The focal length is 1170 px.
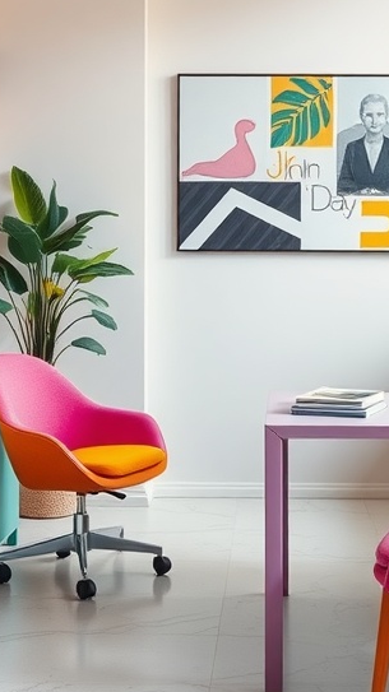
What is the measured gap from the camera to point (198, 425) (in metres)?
5.90

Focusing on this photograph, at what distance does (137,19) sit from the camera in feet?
18.4

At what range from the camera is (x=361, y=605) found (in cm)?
414

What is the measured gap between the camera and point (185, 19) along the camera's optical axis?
5720 millimetres

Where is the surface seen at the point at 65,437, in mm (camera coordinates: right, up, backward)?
(-522, -371, -4806)

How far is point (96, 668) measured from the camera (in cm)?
357

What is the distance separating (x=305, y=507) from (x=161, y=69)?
2.27 metres

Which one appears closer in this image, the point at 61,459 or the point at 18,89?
the point at 61,459

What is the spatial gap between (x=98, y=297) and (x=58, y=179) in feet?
2.08

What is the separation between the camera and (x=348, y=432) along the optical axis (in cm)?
331

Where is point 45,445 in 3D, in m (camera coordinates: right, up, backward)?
(-0.53, -0.35, -4.19)

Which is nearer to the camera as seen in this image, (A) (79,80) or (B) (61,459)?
(B) (61,459)

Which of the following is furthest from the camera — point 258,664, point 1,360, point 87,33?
point 87,33

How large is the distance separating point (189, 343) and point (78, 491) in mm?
1729

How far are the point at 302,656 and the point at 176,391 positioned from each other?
240cm

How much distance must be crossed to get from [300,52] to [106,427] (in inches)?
85.4

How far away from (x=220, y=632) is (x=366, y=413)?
36.4 inches

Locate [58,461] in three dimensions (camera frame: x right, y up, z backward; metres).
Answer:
(-0.48, -0.41, -4.20)

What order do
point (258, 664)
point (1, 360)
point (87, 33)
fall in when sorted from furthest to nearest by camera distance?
point (87, 33)
point (1, 360)
point (258, 664)

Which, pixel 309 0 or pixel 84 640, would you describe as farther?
pixel 309 0

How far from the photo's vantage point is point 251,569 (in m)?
4.63

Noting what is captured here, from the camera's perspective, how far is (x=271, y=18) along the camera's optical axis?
5697 mm

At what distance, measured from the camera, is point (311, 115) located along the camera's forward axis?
569cm
